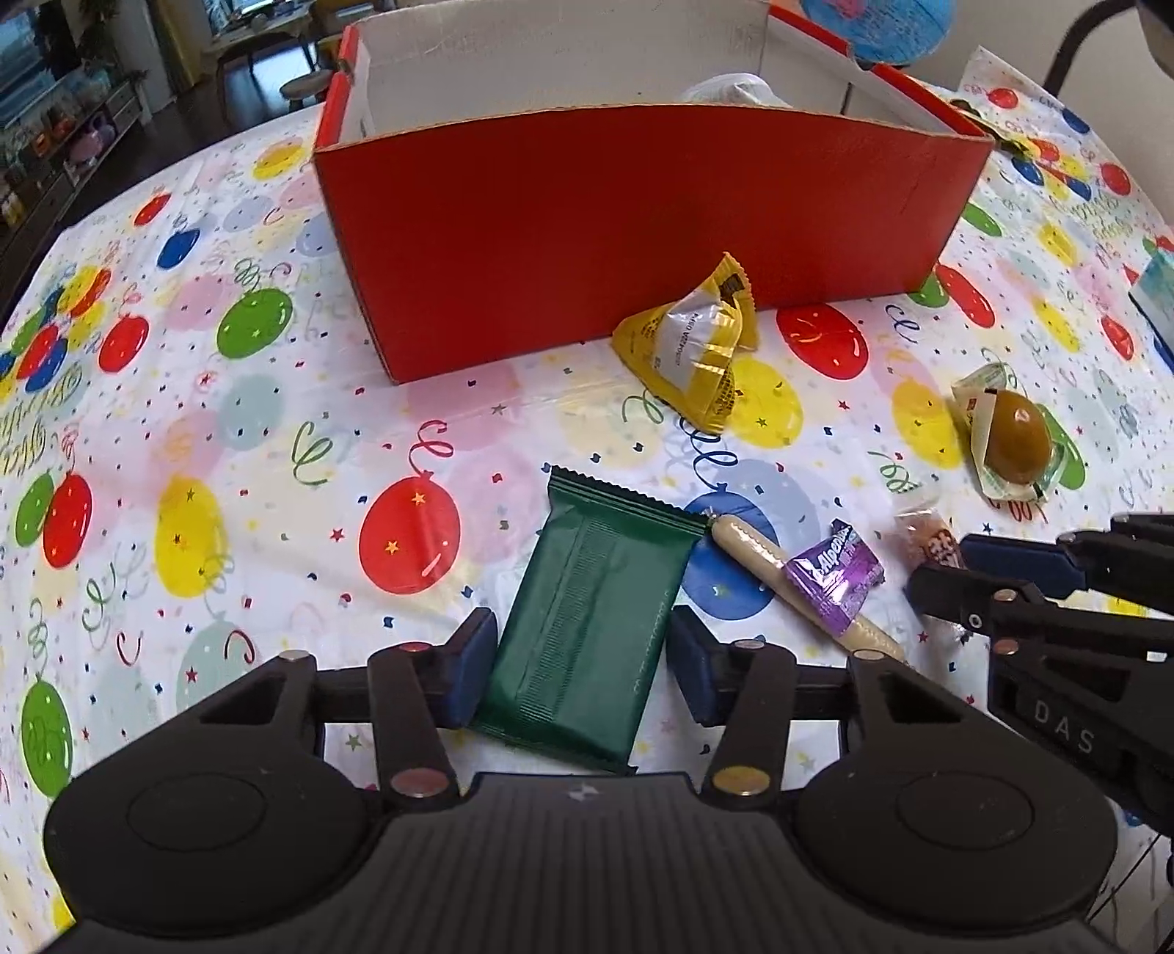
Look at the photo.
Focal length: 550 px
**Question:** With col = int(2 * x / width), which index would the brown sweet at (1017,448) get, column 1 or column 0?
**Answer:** column 1

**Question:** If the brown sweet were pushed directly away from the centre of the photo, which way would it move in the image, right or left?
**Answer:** right

